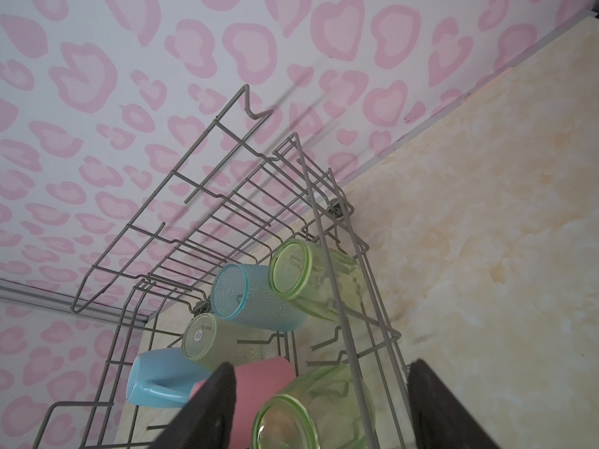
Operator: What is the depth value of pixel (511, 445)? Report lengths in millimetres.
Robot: Roughly 209 mm.
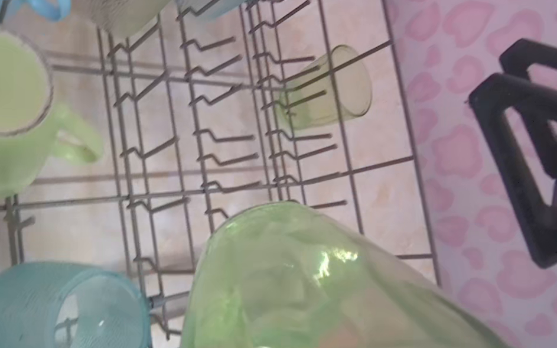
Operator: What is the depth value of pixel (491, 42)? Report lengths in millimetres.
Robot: Roughly 795 mm.
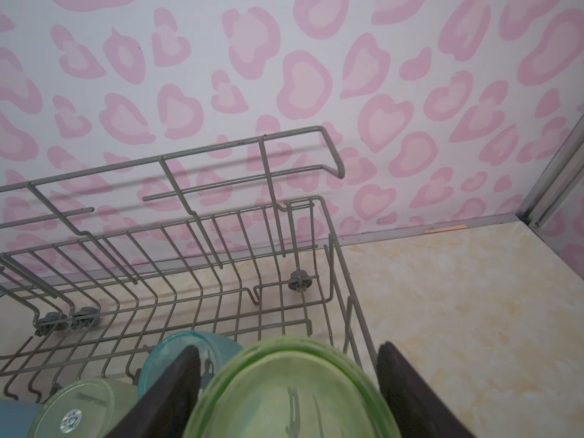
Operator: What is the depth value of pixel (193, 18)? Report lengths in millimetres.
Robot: Roughly 254 mm.
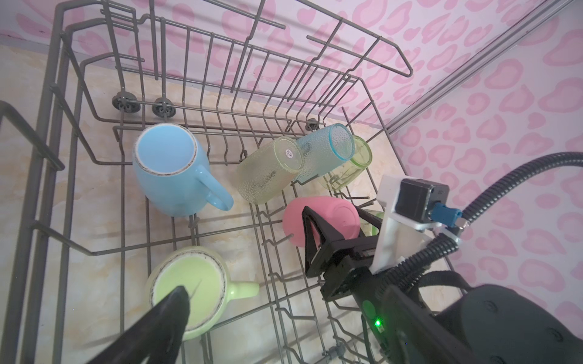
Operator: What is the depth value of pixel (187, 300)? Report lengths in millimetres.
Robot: Roughly 95 mm.
